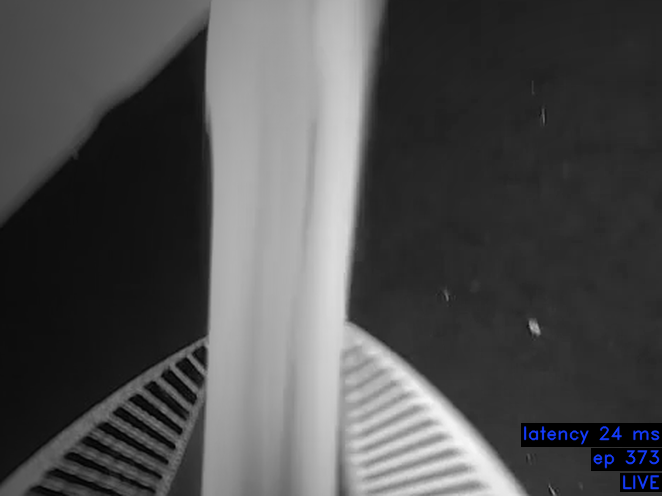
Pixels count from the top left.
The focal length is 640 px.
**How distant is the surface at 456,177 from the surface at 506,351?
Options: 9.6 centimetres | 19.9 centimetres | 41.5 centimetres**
9.6 centimetres

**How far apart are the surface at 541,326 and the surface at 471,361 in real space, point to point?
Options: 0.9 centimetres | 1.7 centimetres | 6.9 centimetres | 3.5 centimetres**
3.5 centimetres

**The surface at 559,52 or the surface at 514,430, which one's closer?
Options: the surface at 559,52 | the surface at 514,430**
the surface at 514,430

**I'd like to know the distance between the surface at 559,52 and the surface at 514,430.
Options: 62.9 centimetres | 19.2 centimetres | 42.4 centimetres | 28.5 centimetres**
19.2 centimetres

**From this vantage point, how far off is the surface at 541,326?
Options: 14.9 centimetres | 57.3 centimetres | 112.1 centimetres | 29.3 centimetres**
29.3 centimetres

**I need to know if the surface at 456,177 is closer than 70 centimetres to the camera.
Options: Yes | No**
Yes

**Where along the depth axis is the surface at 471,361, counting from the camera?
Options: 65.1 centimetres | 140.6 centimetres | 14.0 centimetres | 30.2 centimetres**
30.2 centimetres

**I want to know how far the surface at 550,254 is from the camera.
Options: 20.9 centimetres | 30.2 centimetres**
30.2 centimetres

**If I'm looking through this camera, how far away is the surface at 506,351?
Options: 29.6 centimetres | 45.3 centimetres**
29.6 centimetres

